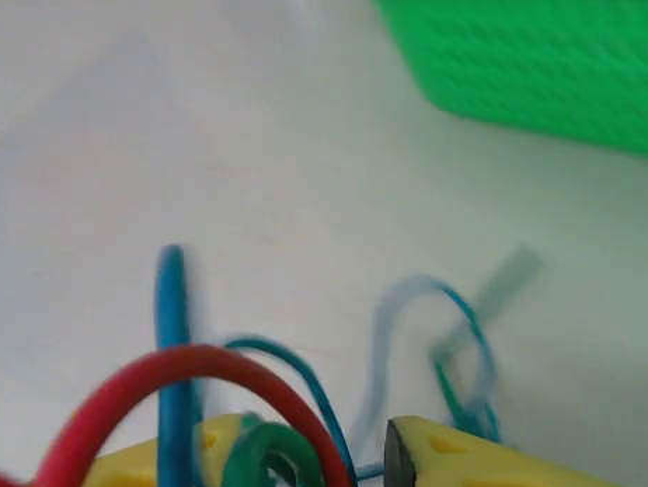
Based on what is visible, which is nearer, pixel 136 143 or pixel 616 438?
pixel 616 438

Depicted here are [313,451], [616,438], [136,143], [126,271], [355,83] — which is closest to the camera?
[313,451]

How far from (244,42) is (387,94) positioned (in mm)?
104

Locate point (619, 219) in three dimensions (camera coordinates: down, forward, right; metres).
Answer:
(-0.008, 0.177, 0.095)

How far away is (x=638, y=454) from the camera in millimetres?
139

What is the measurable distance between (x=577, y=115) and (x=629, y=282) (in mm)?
55

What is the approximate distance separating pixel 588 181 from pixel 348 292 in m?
0.090

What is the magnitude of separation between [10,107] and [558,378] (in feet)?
1.148

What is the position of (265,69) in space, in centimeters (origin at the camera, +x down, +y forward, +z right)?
(-9.0, 28.4, -3.0)

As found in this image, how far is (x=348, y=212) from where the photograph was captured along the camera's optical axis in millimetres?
212

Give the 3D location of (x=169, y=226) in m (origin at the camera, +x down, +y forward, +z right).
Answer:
(-0.007, 0.238, -0.067)

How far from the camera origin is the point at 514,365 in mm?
161

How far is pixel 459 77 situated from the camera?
188 mm

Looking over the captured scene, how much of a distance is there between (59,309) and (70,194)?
0.230ft

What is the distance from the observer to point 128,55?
0.337 meters

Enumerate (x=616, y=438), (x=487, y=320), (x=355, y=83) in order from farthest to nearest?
(x=355, y=83), (x=487, y=320), (x=616, y=438)

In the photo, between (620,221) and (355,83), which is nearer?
(620,221)

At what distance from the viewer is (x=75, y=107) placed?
32.1 centimetres

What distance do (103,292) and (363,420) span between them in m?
0.126

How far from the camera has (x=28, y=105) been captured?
1.112 feet

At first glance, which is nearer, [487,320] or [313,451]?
[313,451]

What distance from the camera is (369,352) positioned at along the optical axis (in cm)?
17.6

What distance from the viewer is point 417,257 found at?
7.54 inches
